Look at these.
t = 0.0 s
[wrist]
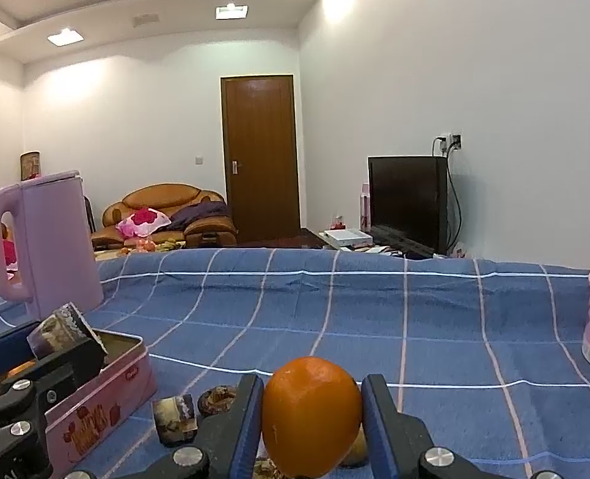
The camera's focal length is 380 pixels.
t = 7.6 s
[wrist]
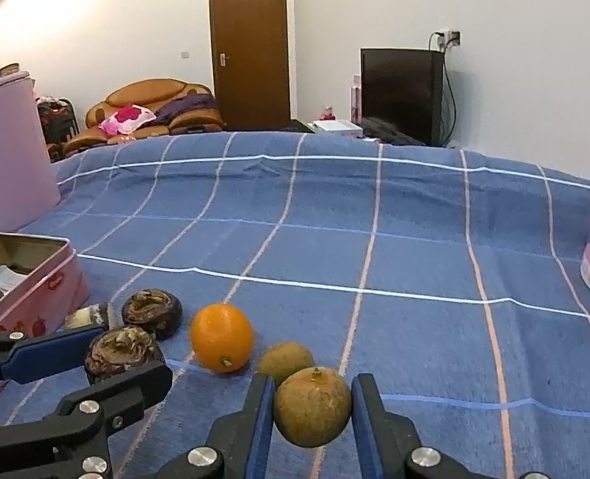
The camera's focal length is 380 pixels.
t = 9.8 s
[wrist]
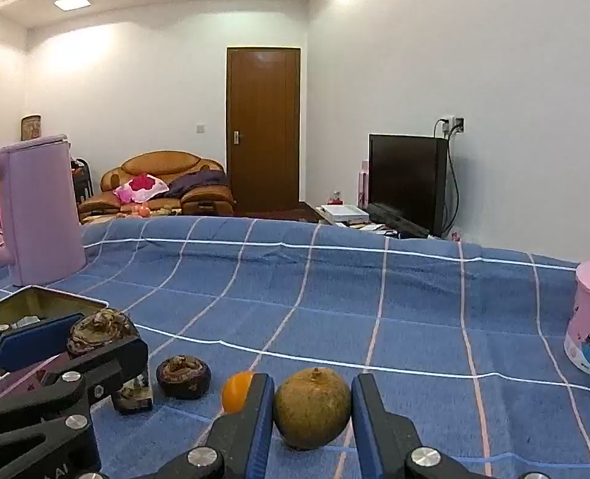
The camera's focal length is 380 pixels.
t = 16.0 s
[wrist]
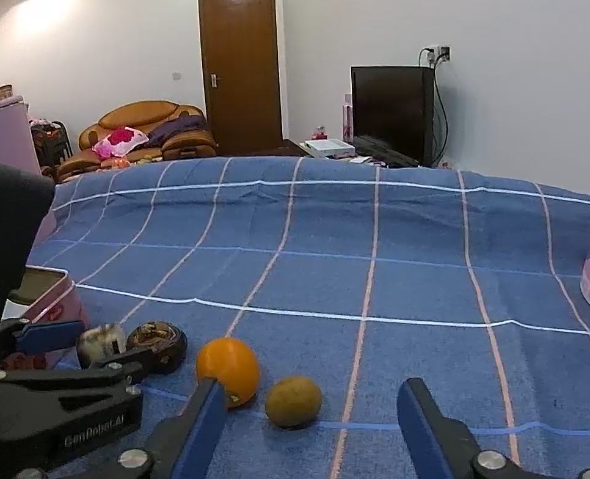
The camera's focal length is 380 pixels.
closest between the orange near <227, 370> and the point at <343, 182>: the orange near <227, 370>
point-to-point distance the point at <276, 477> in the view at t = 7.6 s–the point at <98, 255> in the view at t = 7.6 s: 0.3m
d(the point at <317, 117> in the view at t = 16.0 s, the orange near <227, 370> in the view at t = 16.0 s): 3.4m
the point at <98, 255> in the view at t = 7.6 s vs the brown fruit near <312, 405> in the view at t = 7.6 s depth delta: 0.2m
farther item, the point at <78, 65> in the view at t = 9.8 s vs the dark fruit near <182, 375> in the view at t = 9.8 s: the point at <78, 65> in the view at t = 9.8 s
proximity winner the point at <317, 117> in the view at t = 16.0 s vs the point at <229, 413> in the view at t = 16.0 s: the point at <229, 413> in the view at t = 16.0 s
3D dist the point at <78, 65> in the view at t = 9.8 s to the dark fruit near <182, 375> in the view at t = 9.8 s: 4.8m
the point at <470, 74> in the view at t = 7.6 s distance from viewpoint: 1.3m
